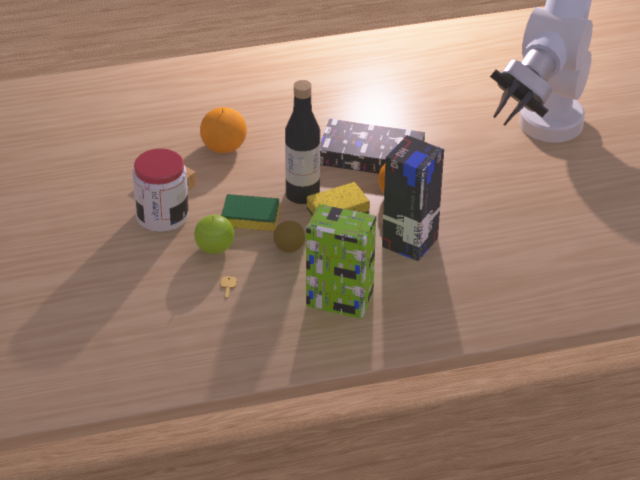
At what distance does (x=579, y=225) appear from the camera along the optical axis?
2.851 metres

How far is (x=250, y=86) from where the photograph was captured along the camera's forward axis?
3.149 meters

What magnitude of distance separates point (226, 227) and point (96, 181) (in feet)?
1.003

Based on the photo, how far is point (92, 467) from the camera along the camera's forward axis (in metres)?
3.452

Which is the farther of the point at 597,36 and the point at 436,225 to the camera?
the point at 597,36

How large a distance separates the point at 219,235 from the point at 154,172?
5.95 inches

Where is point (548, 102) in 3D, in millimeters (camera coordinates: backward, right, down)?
(-2994, 409, -246)

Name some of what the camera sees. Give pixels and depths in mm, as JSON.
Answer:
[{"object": "sponge", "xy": [251, 212], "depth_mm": 2831}, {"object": "bottle", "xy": [302, 147], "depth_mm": 2807}]

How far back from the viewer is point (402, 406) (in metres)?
3.588

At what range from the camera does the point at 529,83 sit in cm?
273.3

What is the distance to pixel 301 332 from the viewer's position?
2.649 meters

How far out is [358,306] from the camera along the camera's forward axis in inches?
104.58

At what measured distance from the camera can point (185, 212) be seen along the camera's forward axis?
2831mm

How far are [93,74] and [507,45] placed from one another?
31.61 inches

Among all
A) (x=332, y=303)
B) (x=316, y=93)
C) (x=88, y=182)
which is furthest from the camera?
(x=316, y=93)

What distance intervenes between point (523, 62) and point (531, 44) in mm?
46

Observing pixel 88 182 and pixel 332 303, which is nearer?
pixel 332 303

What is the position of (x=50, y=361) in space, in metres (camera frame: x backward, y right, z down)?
(-2.596, -0.419, 0.189)
